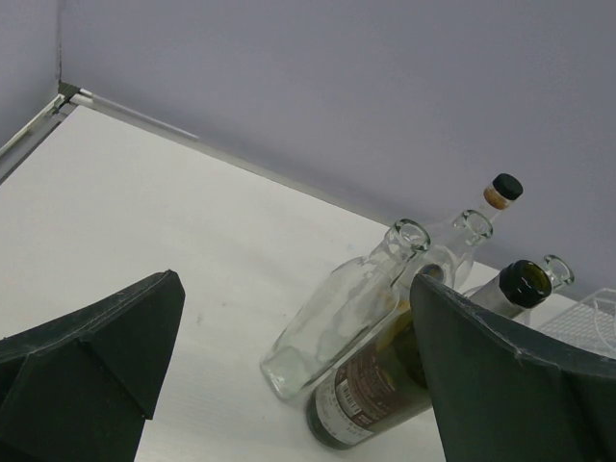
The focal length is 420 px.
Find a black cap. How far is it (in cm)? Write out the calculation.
Pixel: (525, 283)
Edge pixels: (512, 264), (538, 303)
Size in pixels = √((538 − 512)² + (303 − 264)²) = 47 px
Actual size ≈ 2.8 cm
Distance = focal length × actual size / size in pixels = 420 × 2.8 / 47 = 25.0 cm
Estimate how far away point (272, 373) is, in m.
0.439
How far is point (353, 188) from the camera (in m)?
0.700
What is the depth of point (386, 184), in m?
0.688
